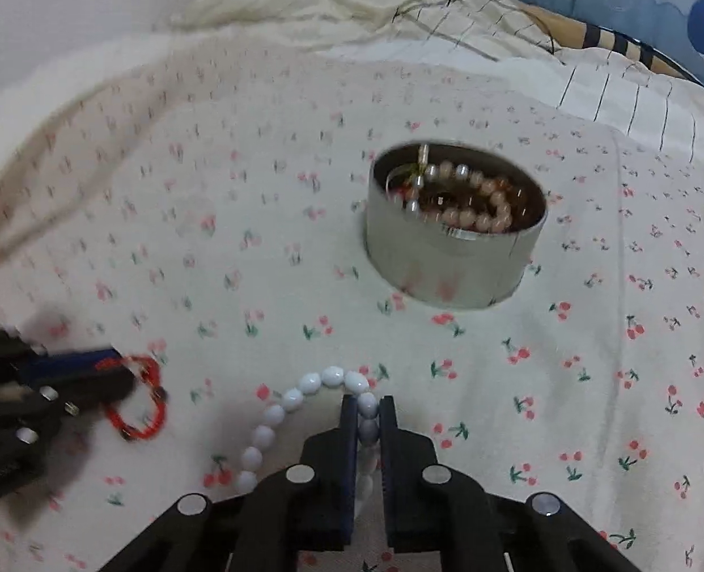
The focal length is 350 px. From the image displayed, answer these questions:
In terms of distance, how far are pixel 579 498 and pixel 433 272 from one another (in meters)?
0.12

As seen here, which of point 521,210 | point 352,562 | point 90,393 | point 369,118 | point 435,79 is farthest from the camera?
point 435,79

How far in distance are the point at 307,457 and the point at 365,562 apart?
5.7cm

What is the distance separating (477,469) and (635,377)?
94 mm

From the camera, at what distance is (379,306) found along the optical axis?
0.17 m

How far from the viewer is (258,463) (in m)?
0.12

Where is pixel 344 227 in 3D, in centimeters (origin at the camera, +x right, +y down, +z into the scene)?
(-0.4, -3.5, 20.8)

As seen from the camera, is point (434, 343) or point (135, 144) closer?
point (434, 343)

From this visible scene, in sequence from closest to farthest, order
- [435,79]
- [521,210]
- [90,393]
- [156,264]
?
[90,393]
[521,210]
[156,264]
[435,79]

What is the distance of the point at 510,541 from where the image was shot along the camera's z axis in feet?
0.18

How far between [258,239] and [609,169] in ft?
1.00

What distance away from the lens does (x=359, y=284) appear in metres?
0.18

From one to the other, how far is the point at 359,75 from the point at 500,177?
33.8 cm

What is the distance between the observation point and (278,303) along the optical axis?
17.0 cm

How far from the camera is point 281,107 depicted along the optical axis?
32.7 centimetres

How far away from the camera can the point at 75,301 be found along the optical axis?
19.3 centimetres

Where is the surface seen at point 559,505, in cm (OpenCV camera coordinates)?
(4.6, 4.7, 5.5)

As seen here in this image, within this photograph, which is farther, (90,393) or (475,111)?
(475,111)

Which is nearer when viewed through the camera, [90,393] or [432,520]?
[432,520]

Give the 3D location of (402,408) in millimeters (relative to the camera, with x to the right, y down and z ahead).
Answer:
(20, 49, 134)

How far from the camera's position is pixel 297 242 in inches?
7.80

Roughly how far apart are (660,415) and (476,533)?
0.13 m

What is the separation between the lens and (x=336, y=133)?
28.2cm
